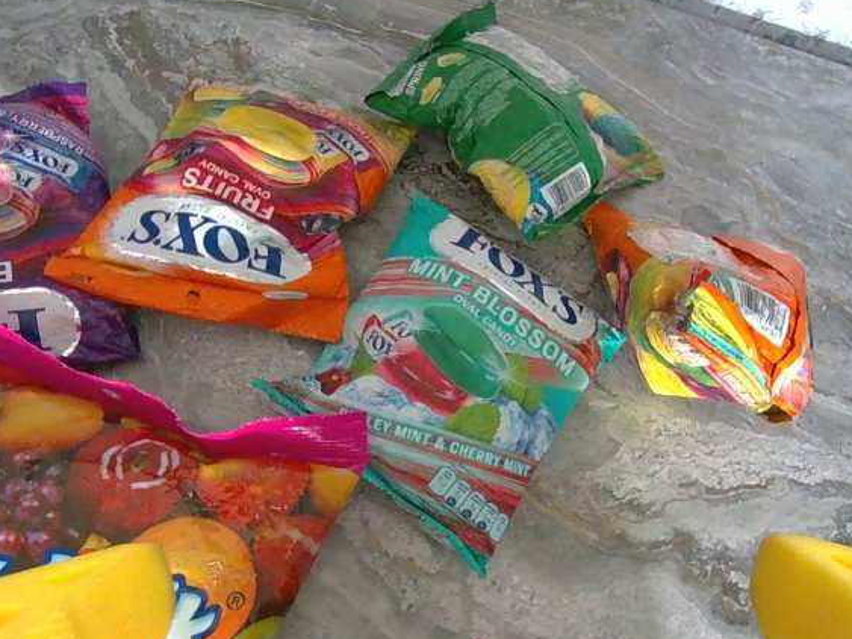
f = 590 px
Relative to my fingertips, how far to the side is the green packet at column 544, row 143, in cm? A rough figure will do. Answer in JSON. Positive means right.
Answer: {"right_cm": 5}
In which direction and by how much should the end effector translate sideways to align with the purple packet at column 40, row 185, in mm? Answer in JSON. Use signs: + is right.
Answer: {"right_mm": -196}
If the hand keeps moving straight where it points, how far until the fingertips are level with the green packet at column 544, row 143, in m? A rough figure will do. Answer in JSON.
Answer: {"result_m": 0.25}
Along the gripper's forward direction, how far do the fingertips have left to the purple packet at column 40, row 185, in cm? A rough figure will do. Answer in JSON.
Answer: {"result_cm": 21}
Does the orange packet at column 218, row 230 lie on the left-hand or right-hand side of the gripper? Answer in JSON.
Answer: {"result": "left"}
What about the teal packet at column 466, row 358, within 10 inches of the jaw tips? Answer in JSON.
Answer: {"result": true}
